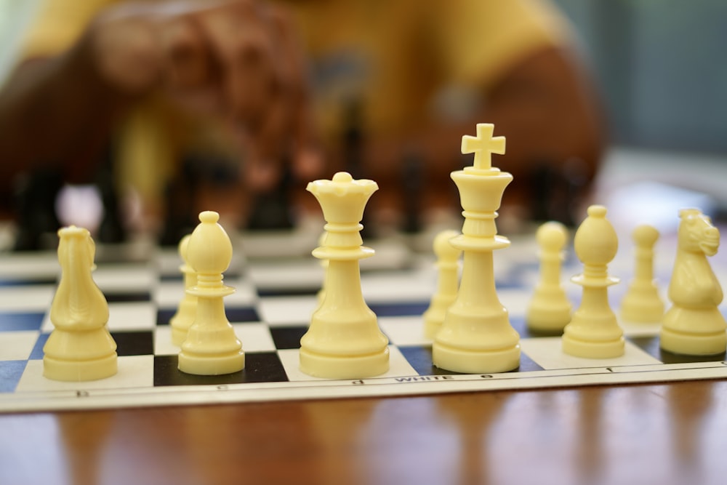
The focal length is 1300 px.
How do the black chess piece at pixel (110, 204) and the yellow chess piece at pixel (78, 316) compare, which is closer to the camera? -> the yellow chess piece
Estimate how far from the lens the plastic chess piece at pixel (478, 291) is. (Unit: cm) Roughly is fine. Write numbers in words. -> fifty-two centimetres
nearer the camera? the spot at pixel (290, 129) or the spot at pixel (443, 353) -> the spot at pixel (443, 353)
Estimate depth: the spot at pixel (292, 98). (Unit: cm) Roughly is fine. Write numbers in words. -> eighty-one centimetres
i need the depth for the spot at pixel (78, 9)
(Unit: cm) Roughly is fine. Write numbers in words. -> one hundred seven centimetres
